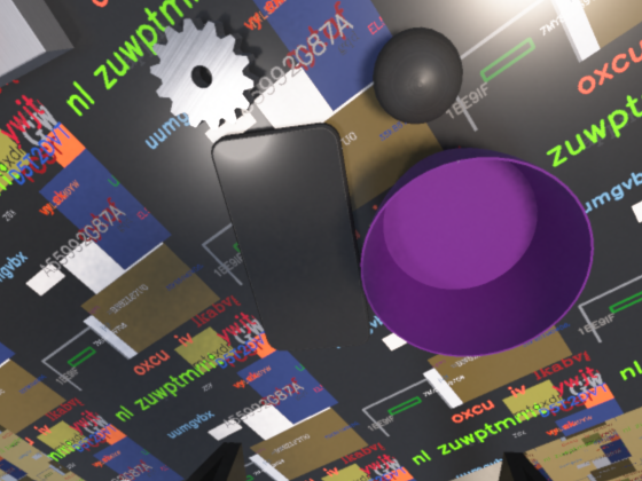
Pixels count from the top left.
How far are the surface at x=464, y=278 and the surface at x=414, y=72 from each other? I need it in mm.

About 135 mm.

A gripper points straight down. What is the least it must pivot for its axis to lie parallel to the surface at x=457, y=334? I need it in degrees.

About 9°.

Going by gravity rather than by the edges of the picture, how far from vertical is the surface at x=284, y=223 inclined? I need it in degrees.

About 90°.

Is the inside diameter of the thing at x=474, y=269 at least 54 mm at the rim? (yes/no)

Yes.

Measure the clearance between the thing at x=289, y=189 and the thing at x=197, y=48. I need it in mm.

About 6 mm.

